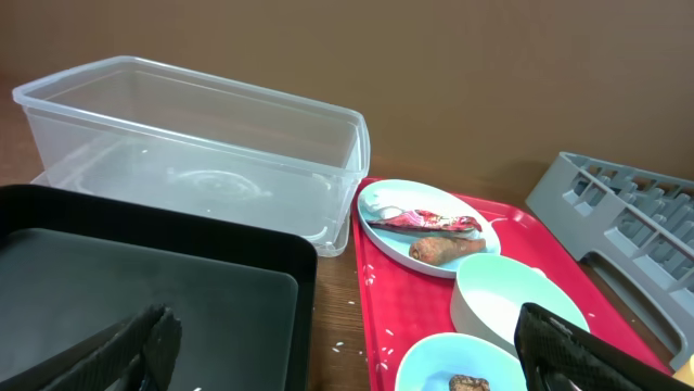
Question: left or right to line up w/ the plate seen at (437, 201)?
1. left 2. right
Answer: 2

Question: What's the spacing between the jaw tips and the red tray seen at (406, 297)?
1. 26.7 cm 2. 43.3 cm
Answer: 1

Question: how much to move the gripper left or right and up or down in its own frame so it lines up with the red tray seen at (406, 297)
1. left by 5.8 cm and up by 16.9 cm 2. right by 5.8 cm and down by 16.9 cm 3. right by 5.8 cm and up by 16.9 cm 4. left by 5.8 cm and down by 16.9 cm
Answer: 2

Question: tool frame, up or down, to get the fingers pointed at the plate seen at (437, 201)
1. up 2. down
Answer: 2

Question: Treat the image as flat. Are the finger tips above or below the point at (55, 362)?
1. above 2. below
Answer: 1

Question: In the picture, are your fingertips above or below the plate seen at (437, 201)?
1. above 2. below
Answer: 2

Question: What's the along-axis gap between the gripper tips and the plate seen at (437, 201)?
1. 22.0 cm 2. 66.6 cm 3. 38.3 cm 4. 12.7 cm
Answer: 3

